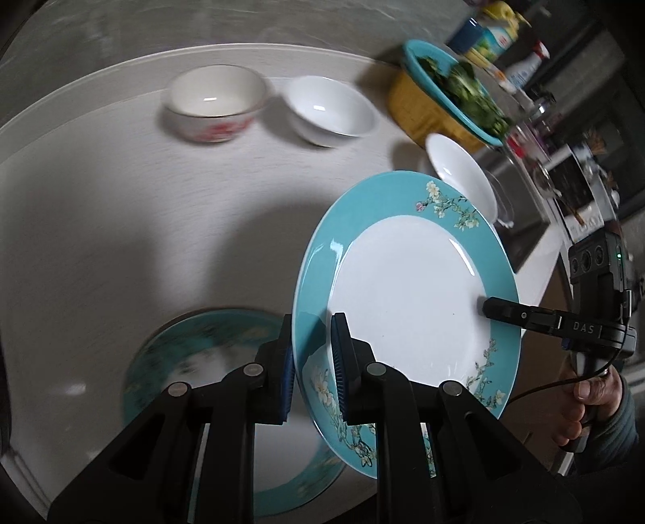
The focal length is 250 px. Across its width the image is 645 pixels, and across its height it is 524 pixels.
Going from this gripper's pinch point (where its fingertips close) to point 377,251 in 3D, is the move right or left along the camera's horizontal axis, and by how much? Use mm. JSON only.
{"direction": "right", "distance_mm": 45}

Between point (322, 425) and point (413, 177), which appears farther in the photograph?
point (413, 177)

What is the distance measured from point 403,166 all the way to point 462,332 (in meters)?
0.315

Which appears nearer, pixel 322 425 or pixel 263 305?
pixel 322 425

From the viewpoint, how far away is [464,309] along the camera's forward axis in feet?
0.574

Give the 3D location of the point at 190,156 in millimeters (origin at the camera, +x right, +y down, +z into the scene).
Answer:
(-148, -126, 257)

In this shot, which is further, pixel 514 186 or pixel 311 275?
pixel 514 186

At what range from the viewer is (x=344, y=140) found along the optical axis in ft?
0.945

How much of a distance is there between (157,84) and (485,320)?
54.7 cm

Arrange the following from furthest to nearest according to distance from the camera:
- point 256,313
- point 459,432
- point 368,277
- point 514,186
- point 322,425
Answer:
point 514,186 → point 256,313 → point 368,277 → point 322,425 → point 459,432

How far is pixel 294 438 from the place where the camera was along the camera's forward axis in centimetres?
19.6

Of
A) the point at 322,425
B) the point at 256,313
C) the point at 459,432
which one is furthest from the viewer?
the point at 256,313

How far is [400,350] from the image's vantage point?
0.488 feet

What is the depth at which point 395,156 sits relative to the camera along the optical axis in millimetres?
389

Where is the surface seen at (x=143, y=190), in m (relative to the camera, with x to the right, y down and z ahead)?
(-0.190, -0.079, 0.223)

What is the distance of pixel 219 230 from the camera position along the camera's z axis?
0.243 metres

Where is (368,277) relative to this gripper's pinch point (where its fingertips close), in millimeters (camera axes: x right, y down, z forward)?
(37, -24, 21)

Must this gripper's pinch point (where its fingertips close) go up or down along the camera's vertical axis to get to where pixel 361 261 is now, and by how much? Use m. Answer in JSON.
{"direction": "up", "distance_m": 0.034}

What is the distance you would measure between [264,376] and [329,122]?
1.173ft

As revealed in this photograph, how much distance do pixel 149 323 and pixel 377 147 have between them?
416mm

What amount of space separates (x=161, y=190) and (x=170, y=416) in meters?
0.254

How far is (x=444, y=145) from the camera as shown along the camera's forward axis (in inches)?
14.65

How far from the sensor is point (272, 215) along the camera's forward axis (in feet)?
0.886

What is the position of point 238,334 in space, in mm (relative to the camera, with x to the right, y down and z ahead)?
(-63, 65, 198)

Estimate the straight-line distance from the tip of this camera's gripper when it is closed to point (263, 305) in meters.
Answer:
0.114

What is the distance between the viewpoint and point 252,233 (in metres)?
0.255

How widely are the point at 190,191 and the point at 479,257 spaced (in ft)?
0.993
